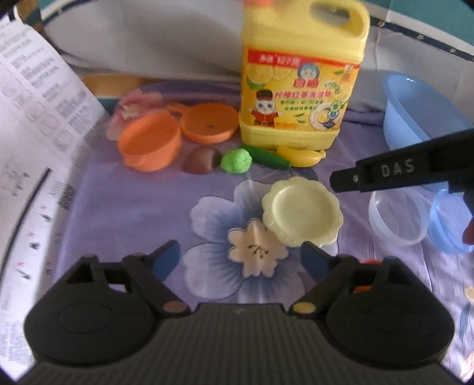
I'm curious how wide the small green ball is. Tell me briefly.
About 4 cm across.

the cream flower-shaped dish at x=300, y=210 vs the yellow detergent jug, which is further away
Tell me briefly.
Probably the cream flower-shaped dish.

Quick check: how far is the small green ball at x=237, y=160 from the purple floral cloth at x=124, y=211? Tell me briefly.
roughly 16 cm

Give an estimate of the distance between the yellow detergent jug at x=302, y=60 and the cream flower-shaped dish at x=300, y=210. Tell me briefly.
Estimated: 17 cm.

